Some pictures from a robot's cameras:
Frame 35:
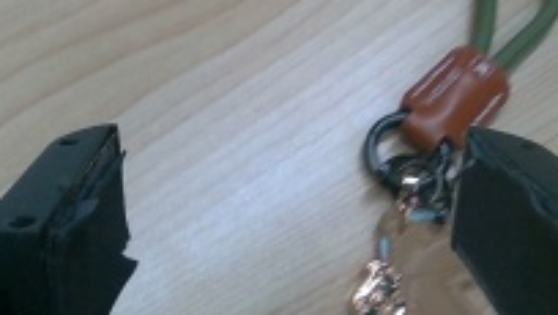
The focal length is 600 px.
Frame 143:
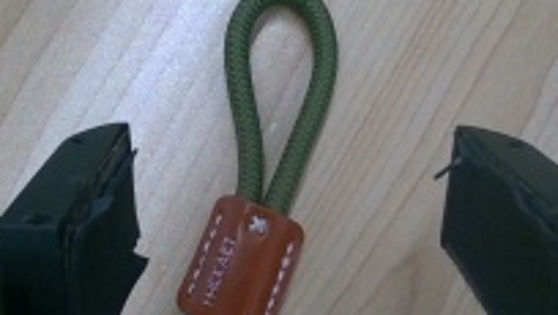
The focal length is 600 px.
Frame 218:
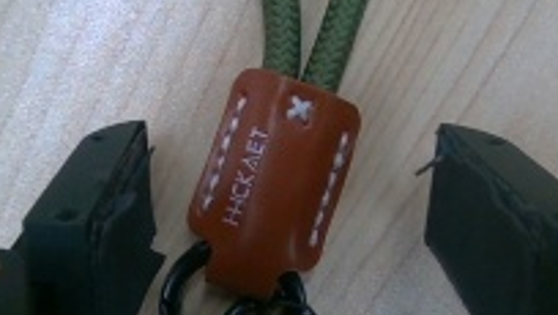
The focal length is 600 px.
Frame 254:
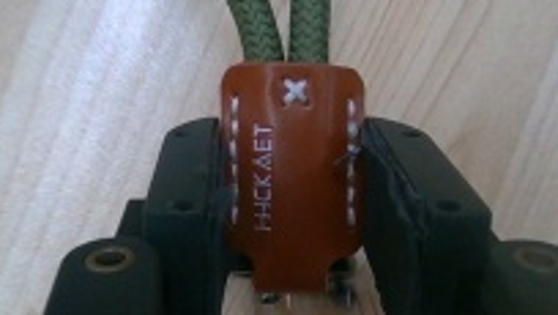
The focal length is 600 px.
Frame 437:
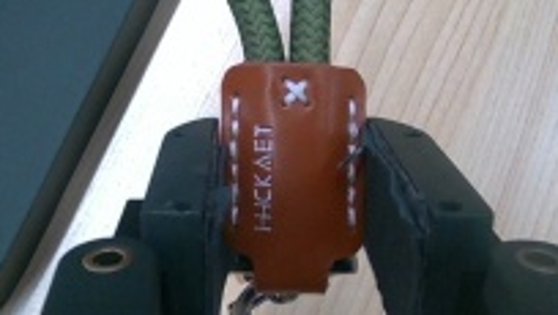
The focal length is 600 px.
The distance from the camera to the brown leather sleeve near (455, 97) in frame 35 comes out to 19.6 cm.
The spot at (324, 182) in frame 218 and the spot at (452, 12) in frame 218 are 4.5 cm apart.
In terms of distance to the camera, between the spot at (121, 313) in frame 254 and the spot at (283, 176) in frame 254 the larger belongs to the spot at (283, 176) in frame 254.
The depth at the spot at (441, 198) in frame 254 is 8.3 cm.
